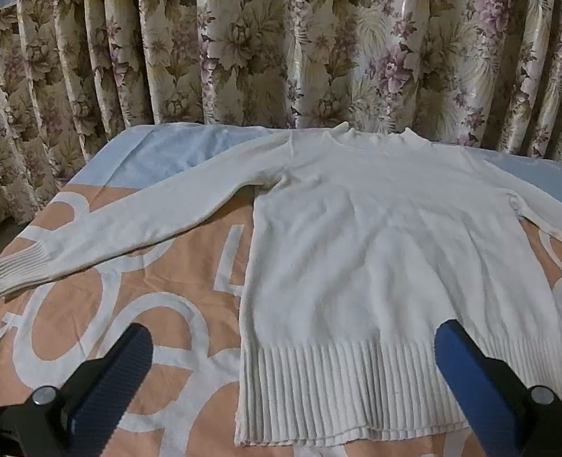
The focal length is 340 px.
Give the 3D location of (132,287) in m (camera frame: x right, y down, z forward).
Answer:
(-0.164, 0.065, 0.348)

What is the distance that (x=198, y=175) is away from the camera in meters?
0.514

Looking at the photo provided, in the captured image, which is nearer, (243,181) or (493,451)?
(493,451)

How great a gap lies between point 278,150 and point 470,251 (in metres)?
0.349

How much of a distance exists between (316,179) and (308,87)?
15.59 inches

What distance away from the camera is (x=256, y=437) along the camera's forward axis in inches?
8.88

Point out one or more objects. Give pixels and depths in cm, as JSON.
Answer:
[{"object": "flowered curtain", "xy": [291, 35], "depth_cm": 72.6}, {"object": "white knit sweater", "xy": [364, 258], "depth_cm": 37.7}]

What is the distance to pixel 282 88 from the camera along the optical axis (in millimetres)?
865

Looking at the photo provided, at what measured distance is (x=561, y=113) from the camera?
0.671 metres

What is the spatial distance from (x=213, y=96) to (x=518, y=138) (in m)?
0.787

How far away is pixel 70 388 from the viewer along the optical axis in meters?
0.070

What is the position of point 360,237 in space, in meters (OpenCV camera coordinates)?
(0.095, 0.011, 0.406)

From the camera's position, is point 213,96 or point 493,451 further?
point 213,96

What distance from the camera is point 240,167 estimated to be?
53.2 centimetres

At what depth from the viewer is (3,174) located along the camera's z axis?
1100mm

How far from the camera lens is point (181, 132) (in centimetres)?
63.0

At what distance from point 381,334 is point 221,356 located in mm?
148

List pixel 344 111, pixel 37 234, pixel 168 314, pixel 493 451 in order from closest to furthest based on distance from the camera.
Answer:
pixel 493 451 → pixel 168 314 → pixel 37 234 → pixel 344 111
